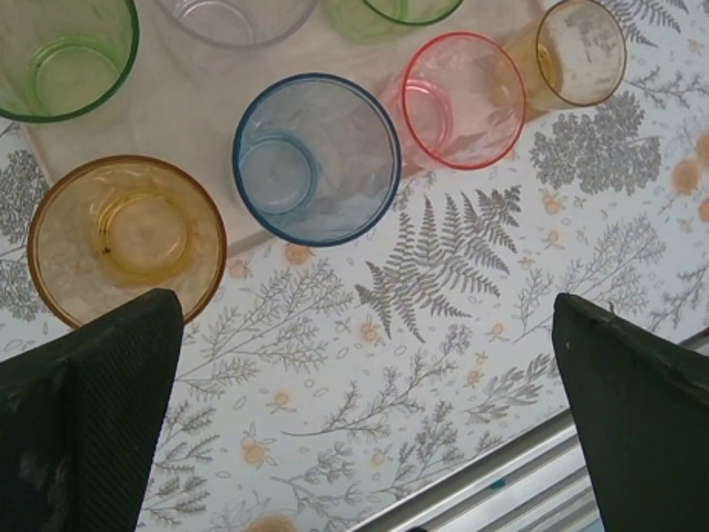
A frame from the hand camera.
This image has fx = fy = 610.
The point at (398, 124) sits 16.7 in from the camera.
The picture puts the point at (601, 430) at a depth of 4.7 in.
The point at (671, 282) is more remote from the camera than the point at (227, 488) by 3.9 in.
Given the point at (145, 284) and the point at (649, 315), the farther one from the lens is the point at (649, 315).
The point at (67, 136) and the point at (145, 284) are 4.2 in apart.
The estimated depth of the point at (67, 136) from the camera is 14.9 in.
A string stretched from the point at (649, 315) to the point at (671, 282) would measure 1.4 in.
